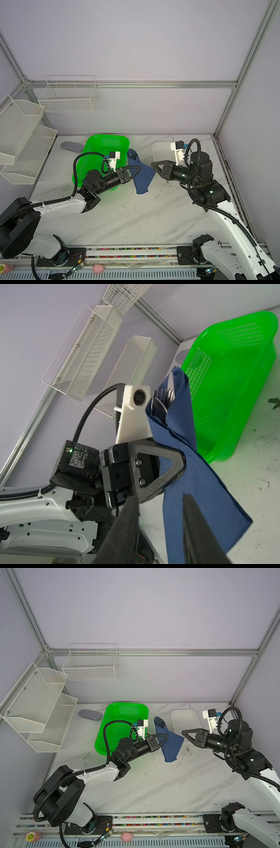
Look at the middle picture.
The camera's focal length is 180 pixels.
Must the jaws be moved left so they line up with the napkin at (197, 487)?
no
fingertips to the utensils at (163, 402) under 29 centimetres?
yes
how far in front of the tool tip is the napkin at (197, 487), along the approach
1.7 inches
